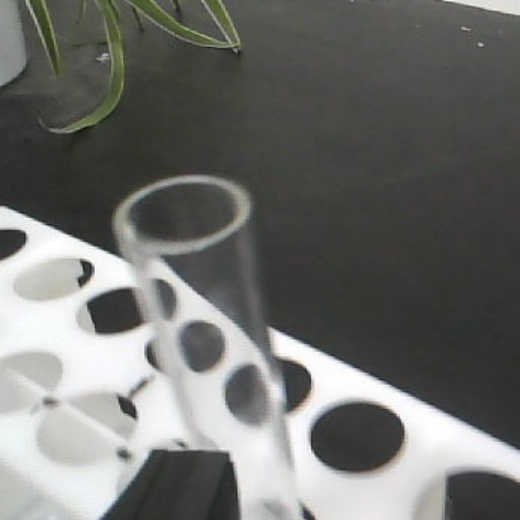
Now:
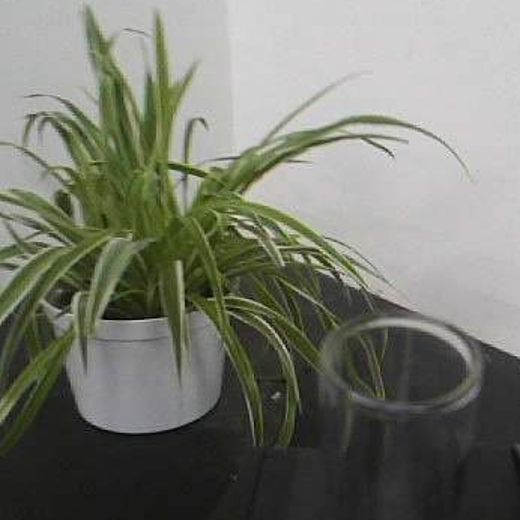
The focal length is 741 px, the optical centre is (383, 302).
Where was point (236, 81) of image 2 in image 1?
out of view
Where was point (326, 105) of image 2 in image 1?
out of view
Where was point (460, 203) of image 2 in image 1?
out of view
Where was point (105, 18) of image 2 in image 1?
out of view
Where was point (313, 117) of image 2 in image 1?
out of view
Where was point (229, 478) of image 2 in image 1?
[50, 141]
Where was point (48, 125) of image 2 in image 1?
out of view
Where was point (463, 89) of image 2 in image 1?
out of view
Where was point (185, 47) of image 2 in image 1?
out of view
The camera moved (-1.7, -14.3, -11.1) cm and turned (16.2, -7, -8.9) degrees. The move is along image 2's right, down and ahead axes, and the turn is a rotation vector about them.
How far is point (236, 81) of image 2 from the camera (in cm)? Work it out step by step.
Match in image 1: out of view, so can't triangulate
Depth ≈ 112.2 cm
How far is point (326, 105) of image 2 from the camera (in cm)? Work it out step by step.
Match in image 1: out of view, so can't triangulate
Depth ≈ 100.1 cm
